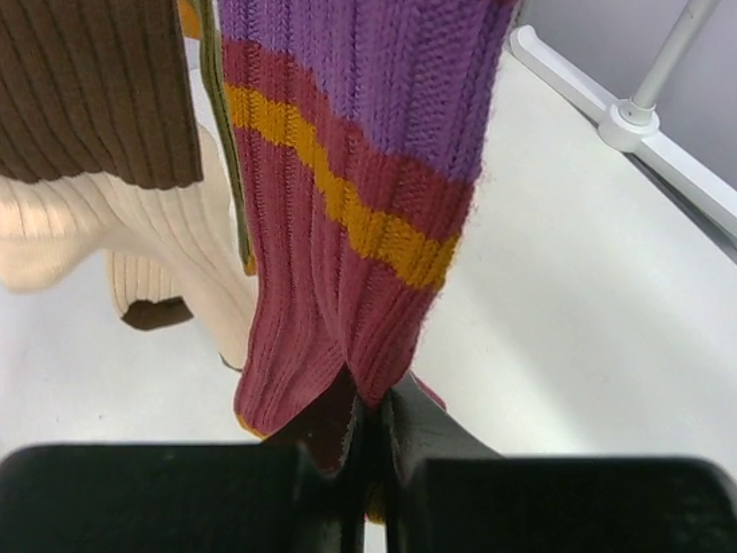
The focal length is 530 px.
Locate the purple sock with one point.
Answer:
[346,168]

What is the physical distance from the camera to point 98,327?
16.47 inches

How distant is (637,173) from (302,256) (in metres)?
0.537

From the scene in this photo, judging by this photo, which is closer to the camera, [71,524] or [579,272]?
[71,524]

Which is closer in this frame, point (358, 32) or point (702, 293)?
point (358, 32)

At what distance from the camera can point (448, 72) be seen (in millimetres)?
76

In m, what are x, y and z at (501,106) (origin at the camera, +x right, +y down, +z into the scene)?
(0.153, -0.195, 0.603)

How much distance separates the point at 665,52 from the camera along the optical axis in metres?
0.505

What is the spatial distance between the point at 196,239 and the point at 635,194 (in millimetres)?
495

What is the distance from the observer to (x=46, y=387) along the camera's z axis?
389mm

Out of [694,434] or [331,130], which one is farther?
[694,434]

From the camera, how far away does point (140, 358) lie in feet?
1.332

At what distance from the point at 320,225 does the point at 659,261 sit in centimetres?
47.7

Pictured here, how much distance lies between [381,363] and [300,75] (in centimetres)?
5.9

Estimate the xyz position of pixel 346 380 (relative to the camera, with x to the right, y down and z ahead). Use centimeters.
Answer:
(-0.5, 2.2, 11.2)

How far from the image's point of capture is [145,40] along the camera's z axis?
14.3cm

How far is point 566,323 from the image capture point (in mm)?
450

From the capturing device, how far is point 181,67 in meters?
0.151
